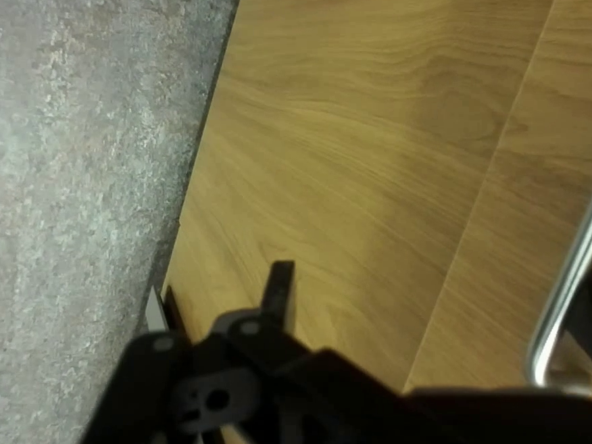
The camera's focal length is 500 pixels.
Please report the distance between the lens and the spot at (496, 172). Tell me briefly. Close to 223 millimeters.
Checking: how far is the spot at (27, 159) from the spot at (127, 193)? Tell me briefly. About 148 millimeters.
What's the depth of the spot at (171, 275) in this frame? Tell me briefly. Approximately 785 millimeters.
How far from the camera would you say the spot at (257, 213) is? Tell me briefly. Roughly 538 millimeters from the viewpoint.
